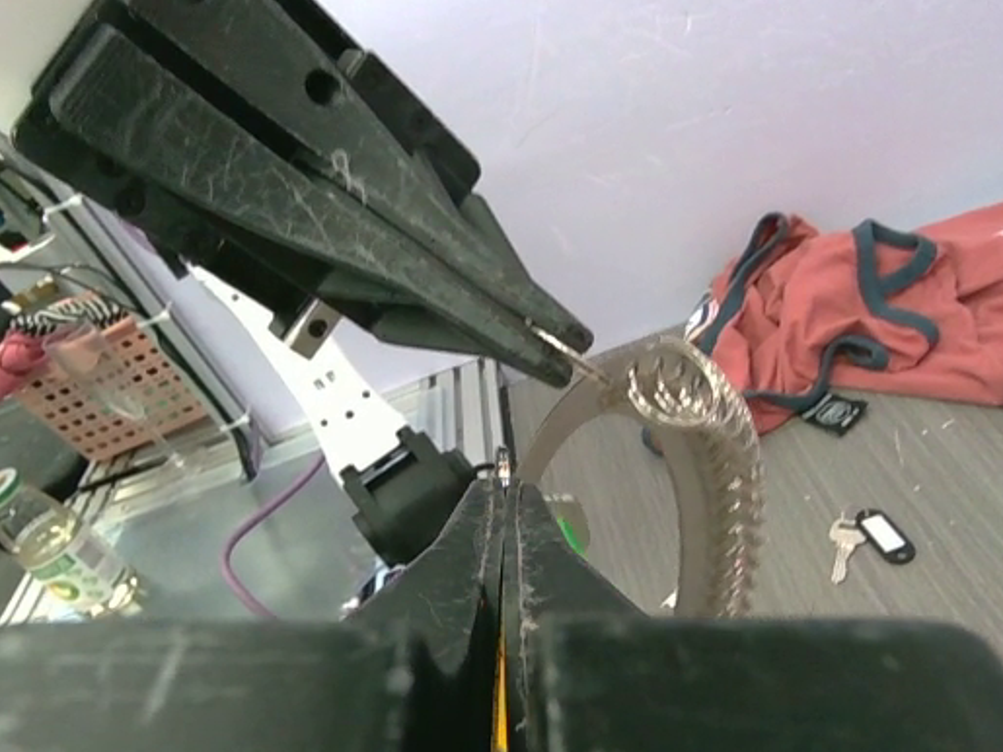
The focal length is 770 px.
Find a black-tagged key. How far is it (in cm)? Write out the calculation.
Position in the image: (873, 523)
Opposite edges: (859, 511), (908, 561)
Apparent size = √((908 - 859)² + (561 - 511)²) = 70 px
Real size ≈ 4.6 cm
Depth = focal length · real size / apparent size = 770 · 4.6 / 70 = 50.6 cm
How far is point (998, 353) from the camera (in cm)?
57.0
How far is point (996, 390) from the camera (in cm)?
54.8
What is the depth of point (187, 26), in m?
0.155
